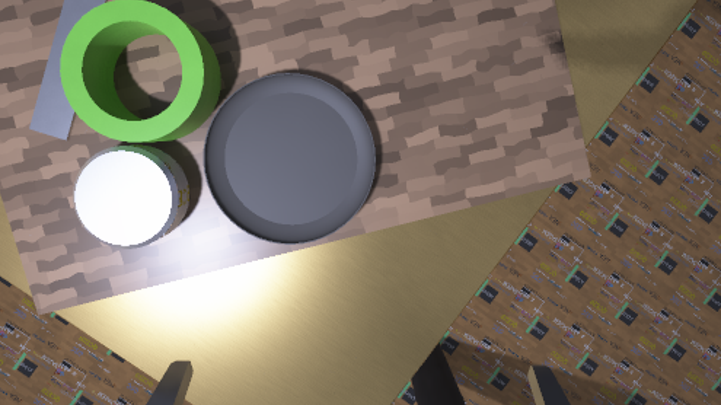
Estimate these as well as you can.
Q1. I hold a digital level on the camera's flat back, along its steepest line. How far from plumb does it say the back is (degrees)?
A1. 82°

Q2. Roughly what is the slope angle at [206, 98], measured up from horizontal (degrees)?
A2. 89°

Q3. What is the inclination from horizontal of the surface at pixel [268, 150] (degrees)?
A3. 0°

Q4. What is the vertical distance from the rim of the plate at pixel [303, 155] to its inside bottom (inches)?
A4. 0.4 inches

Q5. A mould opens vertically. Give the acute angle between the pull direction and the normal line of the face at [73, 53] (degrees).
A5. 0°

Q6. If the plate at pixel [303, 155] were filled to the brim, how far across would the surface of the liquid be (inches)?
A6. 5.7 inches

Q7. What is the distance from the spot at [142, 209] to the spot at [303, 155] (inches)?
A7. 5.4 inches

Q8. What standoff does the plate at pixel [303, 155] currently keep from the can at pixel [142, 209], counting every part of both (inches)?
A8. 0.7 inches

